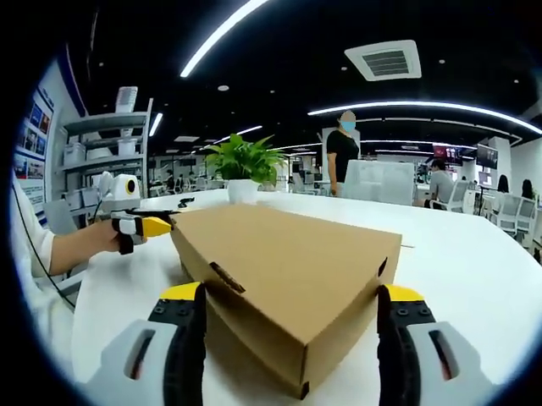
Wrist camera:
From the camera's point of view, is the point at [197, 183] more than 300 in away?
Nope
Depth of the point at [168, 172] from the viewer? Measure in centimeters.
489.1
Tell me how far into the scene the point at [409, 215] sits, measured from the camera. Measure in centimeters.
59.8
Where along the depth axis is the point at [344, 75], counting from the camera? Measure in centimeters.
225.7
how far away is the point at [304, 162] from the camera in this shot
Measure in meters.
5.239
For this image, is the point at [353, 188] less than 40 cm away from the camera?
Nope
